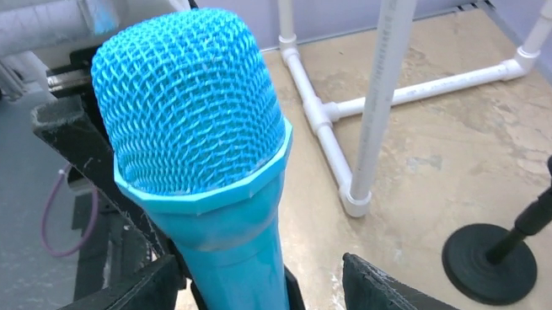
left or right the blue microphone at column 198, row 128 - left
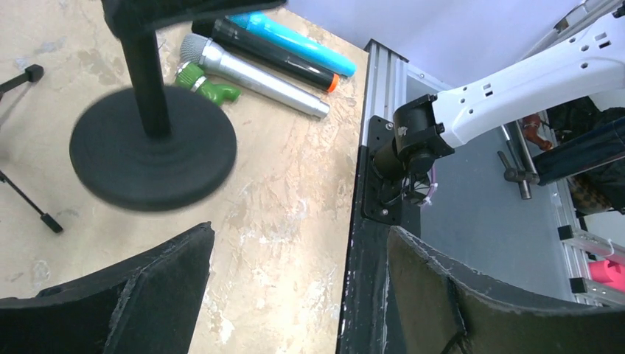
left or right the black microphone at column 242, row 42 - left
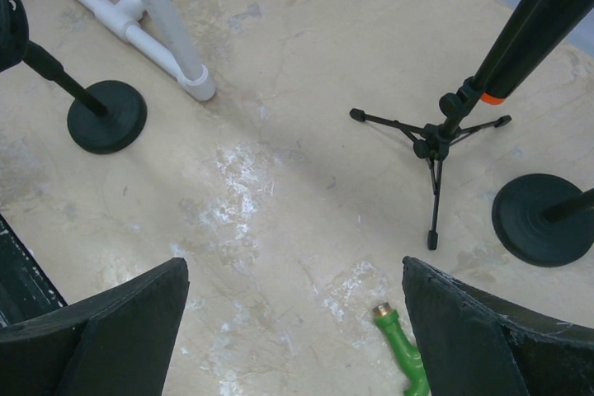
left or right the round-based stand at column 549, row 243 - right
